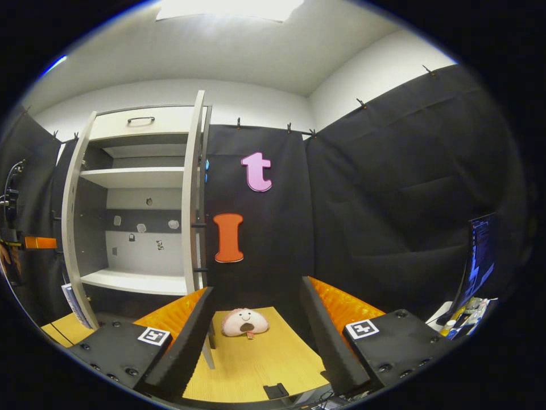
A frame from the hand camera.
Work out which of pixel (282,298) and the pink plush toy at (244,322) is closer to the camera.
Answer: pink plush toy at (244,322)
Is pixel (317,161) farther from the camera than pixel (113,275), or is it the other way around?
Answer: pixel (317,161)
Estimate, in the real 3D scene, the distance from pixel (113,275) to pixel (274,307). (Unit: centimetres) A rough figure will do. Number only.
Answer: 99
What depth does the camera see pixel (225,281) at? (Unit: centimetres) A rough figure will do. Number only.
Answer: 98
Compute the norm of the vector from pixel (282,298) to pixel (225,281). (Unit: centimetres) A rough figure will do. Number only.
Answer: 40
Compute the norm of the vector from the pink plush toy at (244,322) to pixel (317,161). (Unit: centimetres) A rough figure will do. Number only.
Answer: 119
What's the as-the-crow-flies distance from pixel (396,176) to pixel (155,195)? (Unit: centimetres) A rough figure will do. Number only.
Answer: 121
